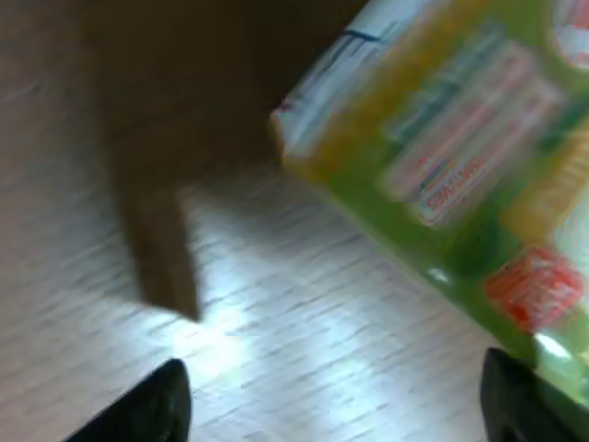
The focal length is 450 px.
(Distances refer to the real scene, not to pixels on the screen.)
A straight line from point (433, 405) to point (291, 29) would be 4.3 in long.
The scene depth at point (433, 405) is 5.1 in.
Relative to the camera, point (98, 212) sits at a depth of 4.0 in.
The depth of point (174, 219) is 4.0 in.
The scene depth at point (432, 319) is 4.7 in.
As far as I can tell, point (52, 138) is 3.7 in from the camera.
